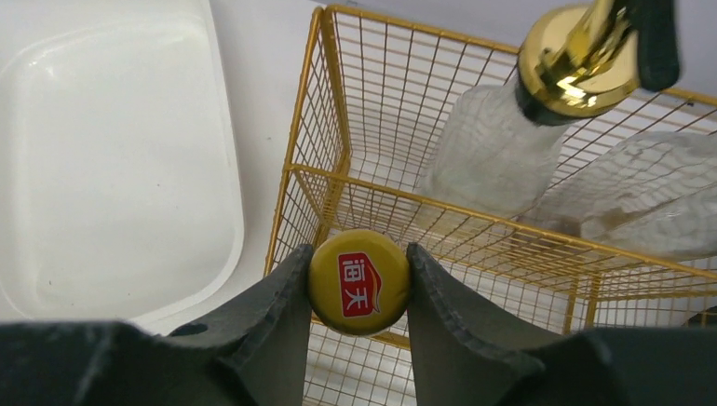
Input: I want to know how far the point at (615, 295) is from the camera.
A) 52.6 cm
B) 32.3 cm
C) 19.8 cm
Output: B) 32.3 cm
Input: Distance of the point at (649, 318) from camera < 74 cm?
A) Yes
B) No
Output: A) Yes
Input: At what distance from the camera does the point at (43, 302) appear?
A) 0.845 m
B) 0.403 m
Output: B) 0.403 m
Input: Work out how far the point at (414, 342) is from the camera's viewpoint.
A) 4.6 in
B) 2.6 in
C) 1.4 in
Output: A) 4.6 in
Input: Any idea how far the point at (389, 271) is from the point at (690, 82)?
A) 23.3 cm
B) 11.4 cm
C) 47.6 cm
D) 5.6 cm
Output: C) 47.6 cm
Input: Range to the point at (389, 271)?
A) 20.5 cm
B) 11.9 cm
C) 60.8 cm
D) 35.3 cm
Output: B) 11.9 cm
